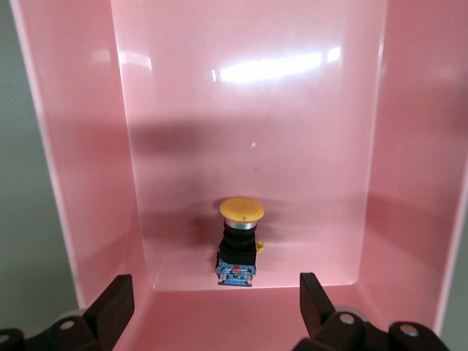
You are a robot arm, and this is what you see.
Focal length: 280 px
Q1. How should I move, left or right, to get my gripper in line with the button at pixel column 239, row 245?
A. right B. left
A1. A. right

Q2. Shift needed to aim at the tray at pixel column 88, row 146, excluding any forward motion?
A. left: 3.5 inches and up: 3.0 inches B. right: 3.5 inches and down: 3.0 inches C. right: 3.5 inches and up: 3.0 inches D. left: 3.5 inches and down: 3.0 inches
A2. A. left: 3.5 inches and up: 3.0 inches

Q3. I need the approach-axis distance from the fingertips to the tray at pixel column 88, row 146.
A. 1.5 inches B. 0.7 inches
A3. A. 1.5 inches

